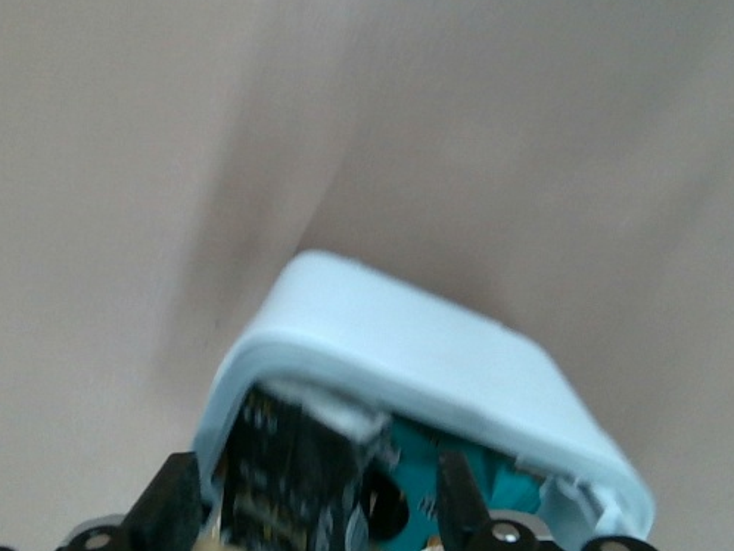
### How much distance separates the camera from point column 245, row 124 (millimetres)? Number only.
261

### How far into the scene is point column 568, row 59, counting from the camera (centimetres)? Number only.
25.3

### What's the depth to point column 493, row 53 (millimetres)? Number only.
252

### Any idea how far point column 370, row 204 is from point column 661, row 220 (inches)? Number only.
5.5

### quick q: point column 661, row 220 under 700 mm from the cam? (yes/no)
Yes

